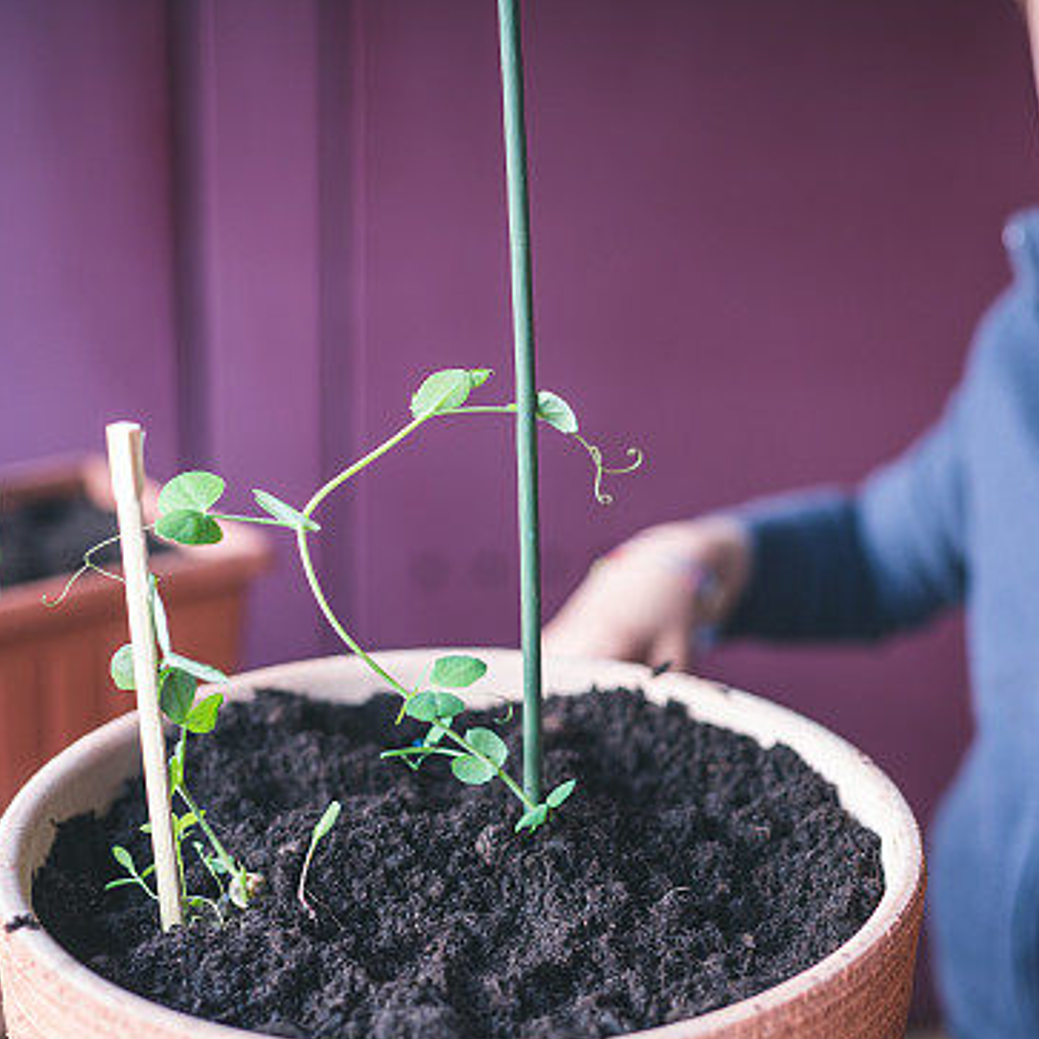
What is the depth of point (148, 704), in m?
0.629
